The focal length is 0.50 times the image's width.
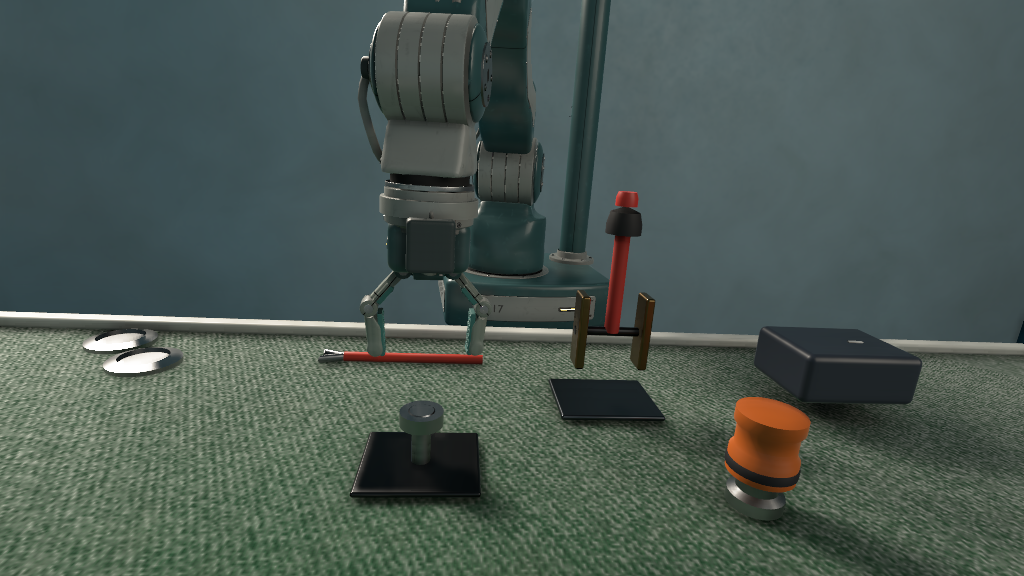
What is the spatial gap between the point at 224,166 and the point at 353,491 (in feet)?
7.034

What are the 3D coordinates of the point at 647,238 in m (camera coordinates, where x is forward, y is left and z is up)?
(2.381, -0.620, 0.226)

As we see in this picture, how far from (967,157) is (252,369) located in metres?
3.099

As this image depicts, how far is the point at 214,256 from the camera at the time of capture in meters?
2.231

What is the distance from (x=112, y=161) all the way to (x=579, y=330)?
7.735ft

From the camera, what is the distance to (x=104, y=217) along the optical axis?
2150 millimetres

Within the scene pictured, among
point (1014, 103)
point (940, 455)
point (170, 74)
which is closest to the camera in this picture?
point (940, 455)

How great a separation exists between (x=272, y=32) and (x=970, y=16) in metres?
2.925

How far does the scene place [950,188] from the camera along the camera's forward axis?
244.9 cm

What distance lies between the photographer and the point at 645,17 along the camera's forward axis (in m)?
2.133

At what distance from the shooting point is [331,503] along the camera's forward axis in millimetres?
392

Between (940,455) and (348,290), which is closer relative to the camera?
(940,455)

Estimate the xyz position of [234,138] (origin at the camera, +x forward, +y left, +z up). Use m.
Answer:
(2.115, 1.127, 0.607)

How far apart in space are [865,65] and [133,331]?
2.771m

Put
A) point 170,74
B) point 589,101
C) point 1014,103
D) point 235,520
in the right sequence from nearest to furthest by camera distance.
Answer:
point 235,520 → point 589,101 → point 170,74 → point 1014,103

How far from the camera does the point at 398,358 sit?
0.642 m

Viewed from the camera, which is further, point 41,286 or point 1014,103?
point 1014,103

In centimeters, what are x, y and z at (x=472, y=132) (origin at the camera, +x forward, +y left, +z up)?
(36.3, 2.8, 10.8)

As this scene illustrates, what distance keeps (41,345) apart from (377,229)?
5.462 ft

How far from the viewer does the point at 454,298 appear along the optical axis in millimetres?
842

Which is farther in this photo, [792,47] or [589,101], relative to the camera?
[792,47]

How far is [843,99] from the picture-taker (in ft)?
7.526

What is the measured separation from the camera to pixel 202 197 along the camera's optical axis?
7.099 ft
